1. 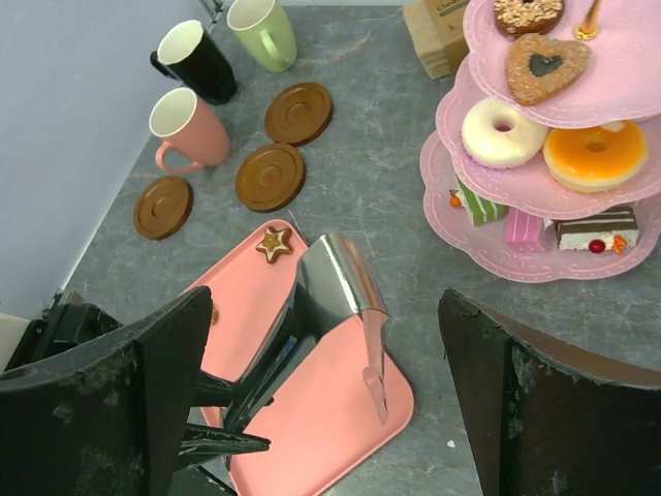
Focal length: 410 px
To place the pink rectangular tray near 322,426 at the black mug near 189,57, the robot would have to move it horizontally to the left in the image.
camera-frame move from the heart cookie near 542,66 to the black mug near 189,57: 0.342m to the left, 0.162m up and 0.327m forward
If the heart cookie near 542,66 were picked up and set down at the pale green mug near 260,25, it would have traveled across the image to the left.
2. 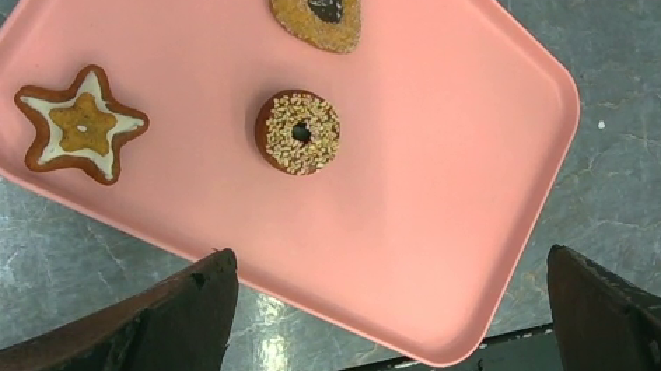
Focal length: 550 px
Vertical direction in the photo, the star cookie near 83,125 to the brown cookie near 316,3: up.
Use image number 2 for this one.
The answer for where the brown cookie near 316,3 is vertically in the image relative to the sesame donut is up.
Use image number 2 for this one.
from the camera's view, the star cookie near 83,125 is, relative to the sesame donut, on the left.
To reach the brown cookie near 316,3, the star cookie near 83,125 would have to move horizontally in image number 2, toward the right.
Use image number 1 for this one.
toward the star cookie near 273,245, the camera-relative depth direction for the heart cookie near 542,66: farther
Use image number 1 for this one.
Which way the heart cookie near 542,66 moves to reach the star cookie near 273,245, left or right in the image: left.
